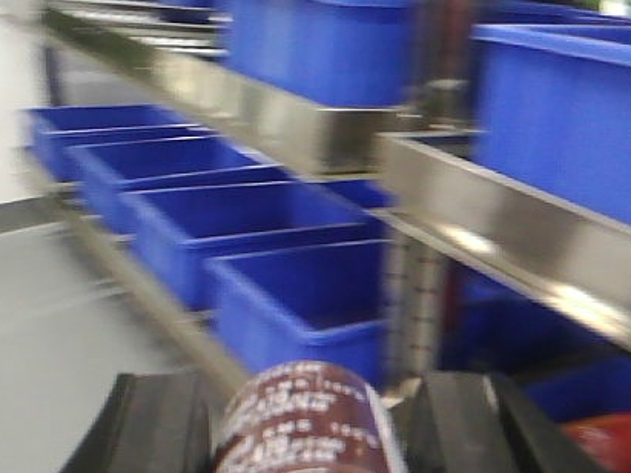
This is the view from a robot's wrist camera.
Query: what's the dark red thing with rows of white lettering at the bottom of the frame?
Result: A rounded item with printed text
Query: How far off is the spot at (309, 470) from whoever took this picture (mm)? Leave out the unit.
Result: 89
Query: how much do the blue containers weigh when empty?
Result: Can't tell their weight from a photo.
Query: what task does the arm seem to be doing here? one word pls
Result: Sorting
